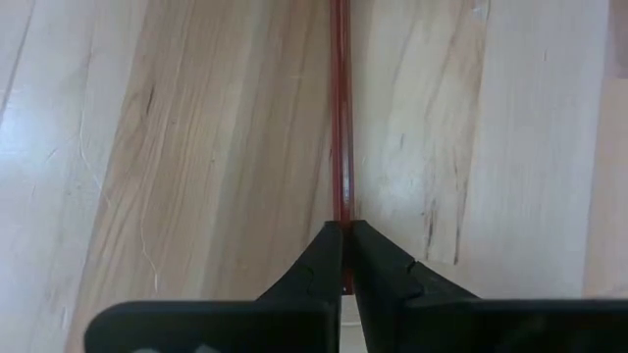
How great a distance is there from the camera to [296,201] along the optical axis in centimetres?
10.1

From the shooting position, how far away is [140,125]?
0.337ft

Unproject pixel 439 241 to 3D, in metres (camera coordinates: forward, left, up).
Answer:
(0.100, -0.040, -0.020)

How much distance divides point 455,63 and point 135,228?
11.5 centimetres

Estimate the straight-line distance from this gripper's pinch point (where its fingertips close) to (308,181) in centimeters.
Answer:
2.2

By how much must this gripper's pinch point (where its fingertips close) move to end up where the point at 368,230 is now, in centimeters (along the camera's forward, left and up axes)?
(-1.4, -0.6, 0.2)

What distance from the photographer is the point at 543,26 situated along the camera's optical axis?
10.3 cm

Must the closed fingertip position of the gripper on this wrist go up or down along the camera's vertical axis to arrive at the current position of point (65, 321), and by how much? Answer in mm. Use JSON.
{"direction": "down", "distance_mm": 27}

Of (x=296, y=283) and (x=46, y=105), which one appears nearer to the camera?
(x=296, y=283)

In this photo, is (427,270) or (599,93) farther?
(599,93)

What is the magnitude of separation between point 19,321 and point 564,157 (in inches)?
7.06

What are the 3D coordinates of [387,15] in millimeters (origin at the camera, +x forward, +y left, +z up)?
(104, -25, 52)

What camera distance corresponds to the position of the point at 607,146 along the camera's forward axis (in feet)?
0.33

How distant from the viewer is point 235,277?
0.329ft

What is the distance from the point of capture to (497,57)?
0.10 meters

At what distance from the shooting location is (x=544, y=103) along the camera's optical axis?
0.10 meters

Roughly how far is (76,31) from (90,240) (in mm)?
68

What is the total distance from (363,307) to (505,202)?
5.6 cm

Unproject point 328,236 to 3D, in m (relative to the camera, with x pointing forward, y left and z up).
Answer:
(0.091, -0.005, -0.017)

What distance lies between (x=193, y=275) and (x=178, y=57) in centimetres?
7.0

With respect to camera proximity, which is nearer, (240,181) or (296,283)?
(296,283)

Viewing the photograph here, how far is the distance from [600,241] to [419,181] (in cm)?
5.9

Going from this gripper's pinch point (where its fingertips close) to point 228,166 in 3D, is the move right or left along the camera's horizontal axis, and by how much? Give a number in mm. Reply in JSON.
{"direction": "left", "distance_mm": 37}

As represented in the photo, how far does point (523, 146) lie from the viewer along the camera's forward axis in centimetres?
10.1

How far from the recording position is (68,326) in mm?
100
